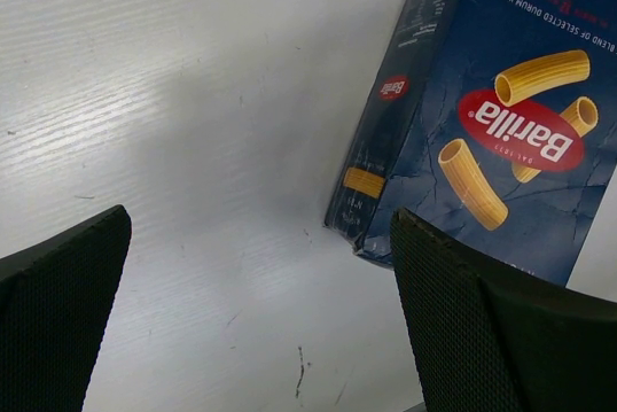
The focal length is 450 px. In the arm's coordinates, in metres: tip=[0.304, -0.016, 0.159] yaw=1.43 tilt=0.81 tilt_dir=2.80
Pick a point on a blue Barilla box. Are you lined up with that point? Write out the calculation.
Blue Barilla box: at (500, 113)
Where the gripper would land, going straight down: (221, 166)
Error right in the picture ≈ 0.151 m
Error up in the picture ≈ 0.035 m
Picture right, in the arm's axes = (cos(yaw), sin(yaw)) = (cos(1.43), sin(1.43)) = (0.140, 0.990)
Picture up, in the arm's axes = (-sin(yaw), cos(yaw)) = (-0.990, 0.140)
Move = error right · picture right + error up · picture up = 0.151 · (0.140, 0.990) + 0.035 · (-0.990, 0.140) = (-0.014, 0.154) m
New position = tip + move = (0.304, -0.016) + (-0.014, 0.154) = (0.290, 0.138) m
Distance to move = √((-0.014)² + 0.154²) = 0.155 m
Lined up (within 0.02 m)? 0.155 ≥ 0.02, so no
